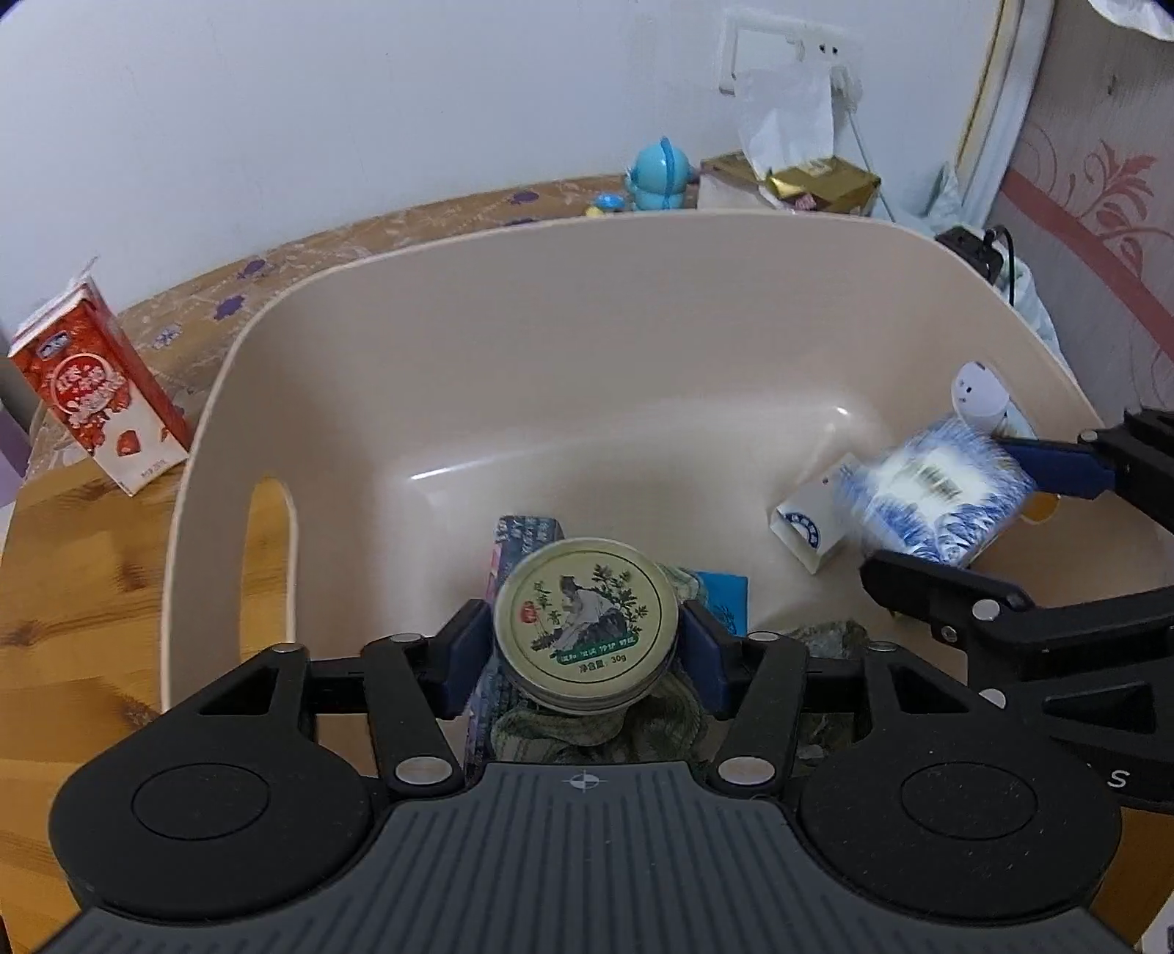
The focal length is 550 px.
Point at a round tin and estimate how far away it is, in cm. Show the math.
Position in the image: (585, 617)
Edge pixels: (495, 633), (677, 618)
Size in pixels = √((677 − 495)² + (633 − 618)²) = 183 px
Physical size ≈ 4.7 cm
Distance = focal length × physical size / size in pixels = 550 × 4.7 / 183 = 14.1 cm
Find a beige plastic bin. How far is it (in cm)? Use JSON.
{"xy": [637, 379], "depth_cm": 25.4}
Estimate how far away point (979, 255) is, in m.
0.240
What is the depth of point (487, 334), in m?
0.214
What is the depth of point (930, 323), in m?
0.218
